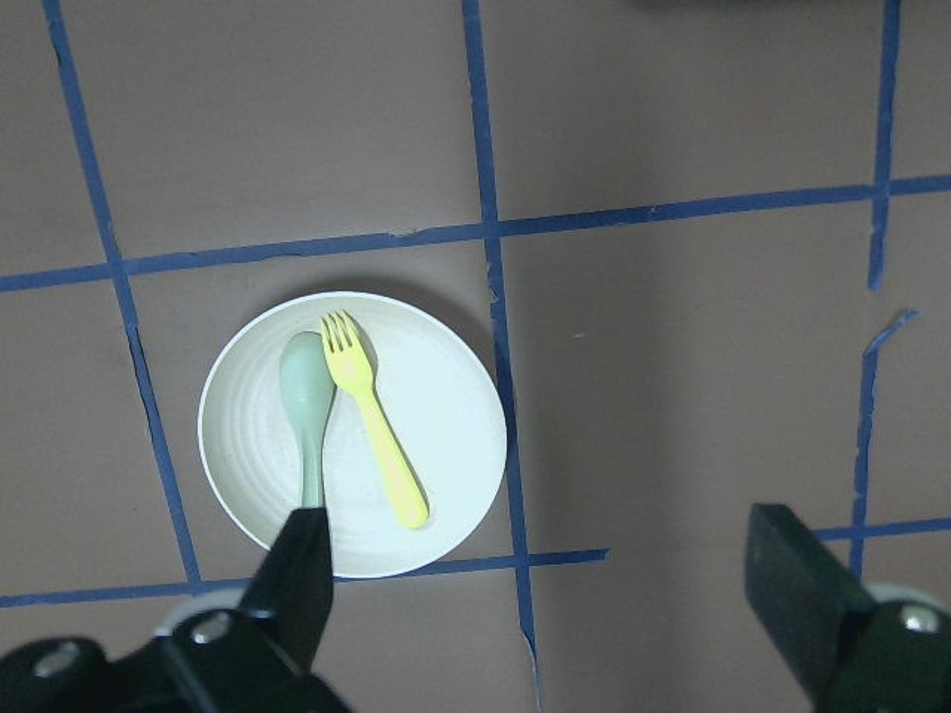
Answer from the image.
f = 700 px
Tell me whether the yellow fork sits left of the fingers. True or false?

True.

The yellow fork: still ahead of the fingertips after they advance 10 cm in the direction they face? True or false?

True.

